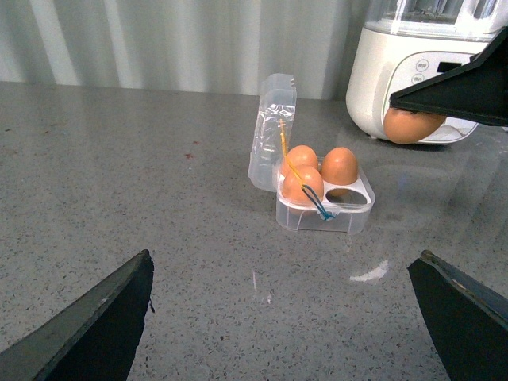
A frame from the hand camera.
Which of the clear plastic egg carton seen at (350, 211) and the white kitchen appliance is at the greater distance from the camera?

The white kitchen appliance is the more distant one.

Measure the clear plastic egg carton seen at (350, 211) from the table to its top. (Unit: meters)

It stands 0.035 m high.

